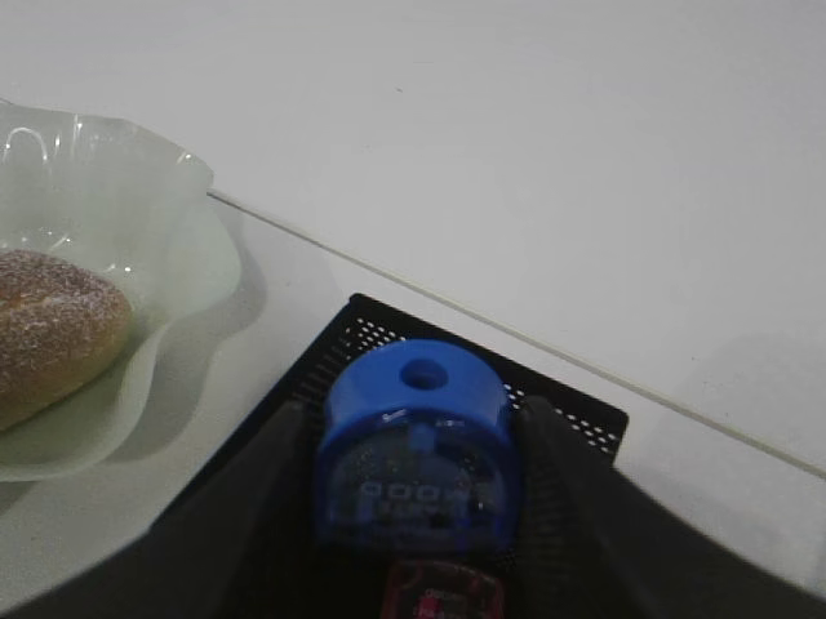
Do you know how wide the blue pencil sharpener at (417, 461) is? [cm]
Approximately 3.1 cm
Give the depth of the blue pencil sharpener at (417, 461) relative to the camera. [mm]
Approximately 100 mm
